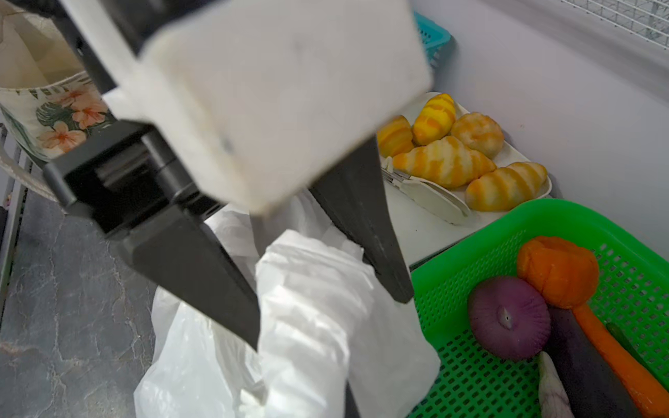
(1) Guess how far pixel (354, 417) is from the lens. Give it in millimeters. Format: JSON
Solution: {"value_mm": 75}
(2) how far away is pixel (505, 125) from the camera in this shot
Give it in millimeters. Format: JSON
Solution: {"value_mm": 580}
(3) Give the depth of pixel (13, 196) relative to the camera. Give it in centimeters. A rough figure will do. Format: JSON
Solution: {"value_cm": 50}
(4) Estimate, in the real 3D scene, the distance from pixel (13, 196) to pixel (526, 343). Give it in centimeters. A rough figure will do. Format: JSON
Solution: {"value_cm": 70}
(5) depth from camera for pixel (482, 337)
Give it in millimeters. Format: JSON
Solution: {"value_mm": 360}
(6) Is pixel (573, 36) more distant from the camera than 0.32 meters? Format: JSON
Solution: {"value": true}
